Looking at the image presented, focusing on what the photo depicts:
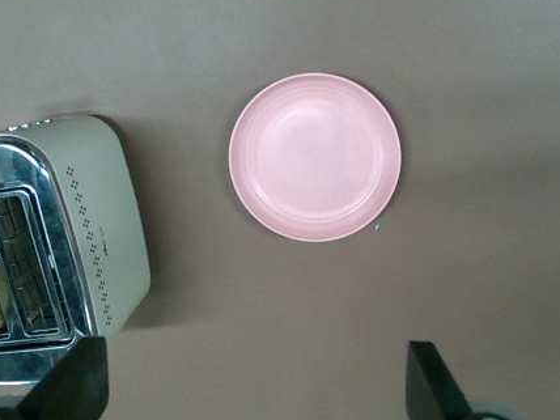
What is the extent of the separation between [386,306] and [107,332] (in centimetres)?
33.7

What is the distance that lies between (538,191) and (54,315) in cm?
55.1

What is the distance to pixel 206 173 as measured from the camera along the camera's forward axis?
62.6cm

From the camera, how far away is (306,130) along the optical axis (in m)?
0.595

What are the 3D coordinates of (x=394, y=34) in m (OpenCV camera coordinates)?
(0.129, -0.198, 0.557)

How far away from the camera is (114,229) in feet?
1.832

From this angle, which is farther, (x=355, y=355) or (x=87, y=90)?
(x=355, y=355)

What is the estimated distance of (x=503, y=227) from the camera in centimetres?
61.0

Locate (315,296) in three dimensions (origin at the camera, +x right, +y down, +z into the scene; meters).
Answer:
(0.047, 0.110, 0.661)

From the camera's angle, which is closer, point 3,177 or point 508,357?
point 3,177

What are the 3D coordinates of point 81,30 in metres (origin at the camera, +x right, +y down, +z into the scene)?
(-0.233, -0.211, 0.587)

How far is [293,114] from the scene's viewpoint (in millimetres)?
590

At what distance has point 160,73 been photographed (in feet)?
1.950

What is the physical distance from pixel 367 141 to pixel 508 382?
0.374 meters

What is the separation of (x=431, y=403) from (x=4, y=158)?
0.444 metres

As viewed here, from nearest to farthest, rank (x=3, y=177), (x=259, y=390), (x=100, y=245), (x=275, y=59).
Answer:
1. (x=3, y=177)
2. (x=100, y=245)
3. (x=275, y=59)
4. (x=259, y=390)

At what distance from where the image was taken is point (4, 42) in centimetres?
59.9

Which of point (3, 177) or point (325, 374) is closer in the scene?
point (3, 177)

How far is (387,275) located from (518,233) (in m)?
0.166

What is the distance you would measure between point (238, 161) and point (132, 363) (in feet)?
1.079

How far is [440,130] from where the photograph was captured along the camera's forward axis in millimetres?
584

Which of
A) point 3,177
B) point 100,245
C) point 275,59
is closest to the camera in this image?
point 3,177

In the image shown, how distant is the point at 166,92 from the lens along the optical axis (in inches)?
23.64
